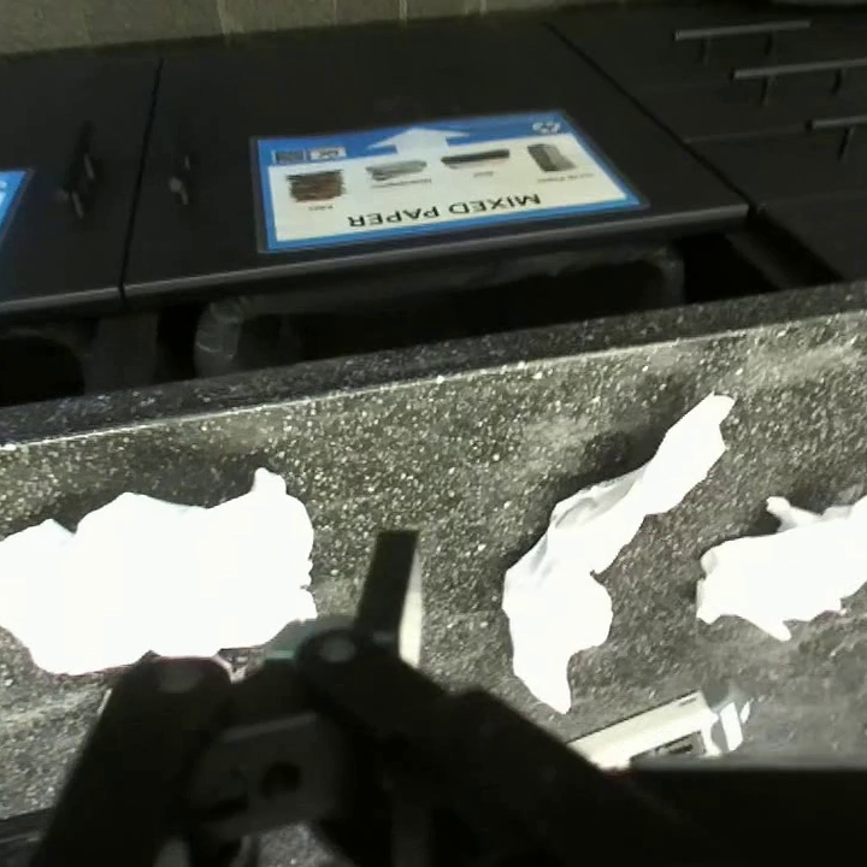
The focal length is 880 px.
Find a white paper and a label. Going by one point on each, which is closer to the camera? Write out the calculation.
White paper: at (176, 579), depth ≈ 49.7 cm
Label: at (443, 176), depth ≈ 71.7 cm
Comparison: 49.7 < 71.7
Answer: white paper
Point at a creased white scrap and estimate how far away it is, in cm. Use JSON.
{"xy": [780, 576], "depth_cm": 60.8}
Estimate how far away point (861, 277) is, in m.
0.571
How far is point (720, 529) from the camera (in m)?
0.598
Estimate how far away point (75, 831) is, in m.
0.083
